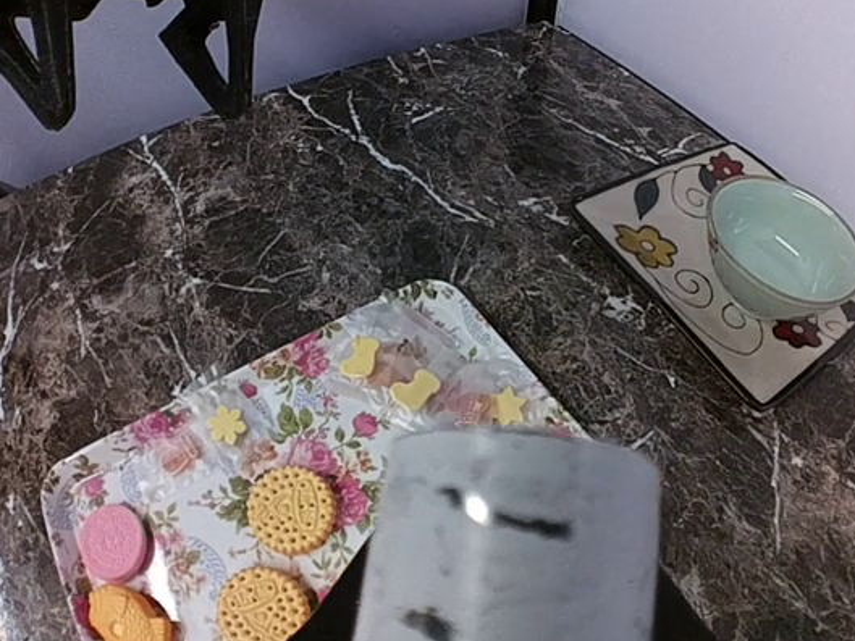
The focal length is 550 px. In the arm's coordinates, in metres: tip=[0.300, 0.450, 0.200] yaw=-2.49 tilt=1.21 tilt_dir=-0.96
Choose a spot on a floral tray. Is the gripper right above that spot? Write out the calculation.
Floral tray: at (328, 430)
Going straight down, the gripper lands at: (504, 539)
Offset right in the picture ~ -0.081 m
Offset up in the picture ~ 0.103 m
Picture right, in the arm's axes = (cos(yaw), sin(yaw)) = (cos(-2.49), sin(-2.49)) = (-0.795, -0.606)
Picture up, in the arm's axes = (-sin(yaw), cos(yaw)) = (0.606, -0.795)
Move = offset right * picture right + offset up * picture up = -0.081 * (-0.795, -0.606) + 0.103 * (0.606, -0.795) = (0.127, -0.033) m
Goal = tip + move = (0.300, 0.450) + (0.127, -0.033) = (0.427, 0.417) m
Distance to move = sqrt(0.127**2 + (-0.033)**2) = 0.131 m
Lined up (within 0.02 m)? 0.131 >= 0.02, so no
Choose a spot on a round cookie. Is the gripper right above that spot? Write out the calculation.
Round cookie: at (293, 507)
Going straight down, the gripper lands at: (504, 539)
Offset right in the picture ~ -0.090 m
Offset up in the picture ~ 0.052 m
Picture right, in the arm's axes = (cos(yaw), sin(yaw)) = (cos(-2.49), sin(-2.49)) = (-0.795, -0.606)
Picture up, in the arm's axes = (-sin(yaw), cos(yaw)) = (0.606, -0.795)
Move = offset right * picture right + offset up * picture up = -0.090 * (-0.795, -0.606) + 0.052 * (0.606, -0.795) = (0.103, 0.013) m
Goal = tip + move = (0.300, 0.450) + (0.103, 0.013) = (0.403, 0.463) m
Distance to move = sqrt(0.103**2 + 0.013**2) = 0.104 m
Lined up (within 0.02 m)? 0.104 >= 0.02, so no
